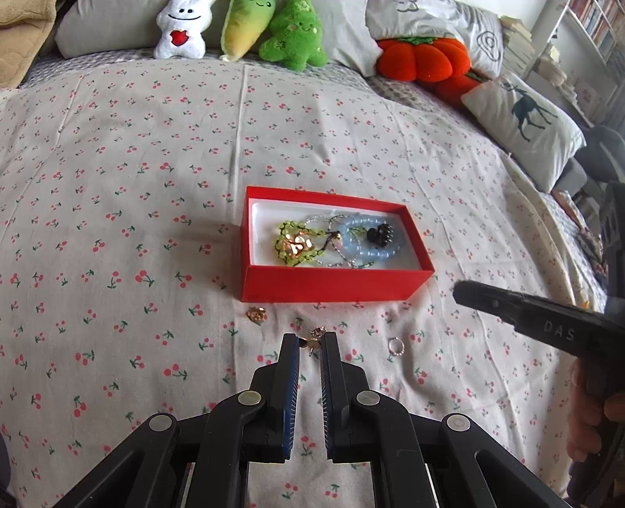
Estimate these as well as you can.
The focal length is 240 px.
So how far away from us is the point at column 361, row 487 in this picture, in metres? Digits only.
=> 0.178
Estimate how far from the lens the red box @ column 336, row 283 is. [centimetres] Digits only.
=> 25.4
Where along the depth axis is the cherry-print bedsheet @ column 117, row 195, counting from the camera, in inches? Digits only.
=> 10.4
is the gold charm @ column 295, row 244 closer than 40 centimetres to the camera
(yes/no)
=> yes
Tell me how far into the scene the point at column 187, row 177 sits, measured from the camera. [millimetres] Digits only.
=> 306
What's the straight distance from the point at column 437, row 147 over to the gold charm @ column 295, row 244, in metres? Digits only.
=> 0.440
